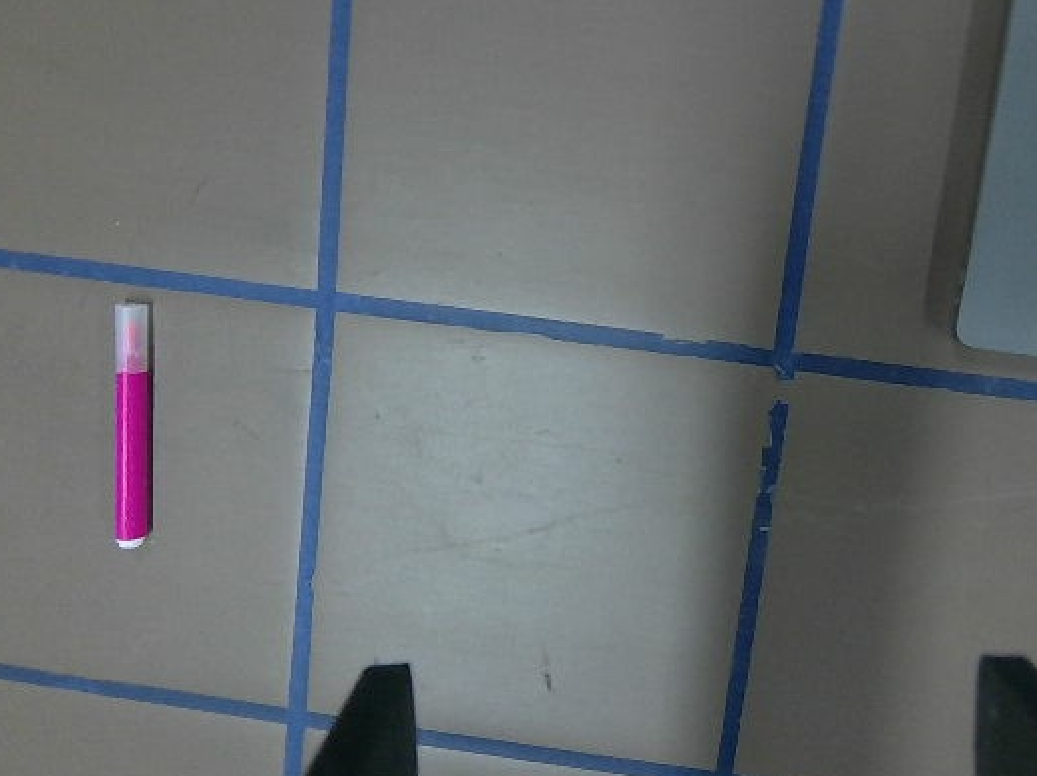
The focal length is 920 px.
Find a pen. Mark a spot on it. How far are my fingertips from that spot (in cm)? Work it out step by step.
Where the fingertips would meet: at (689, 678), depth ≈ 16.0 cm
Pen: at (132, 412), depth ≈ 49.1 cm
Forward = object depth − fingertip depth = 49.1 − 16.0 = 33.1 cm
Right of the fingertips ≈ -27.1 cm
Down from the fingertips ≈ -2.3 cm
Straight-line distance = √(forward² + right² + down²) = √(33.1² + (-27.1)² + (-2.3)²) = 42.8 cm
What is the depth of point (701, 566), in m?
0.495
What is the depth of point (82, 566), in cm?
51.5
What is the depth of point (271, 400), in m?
0.494
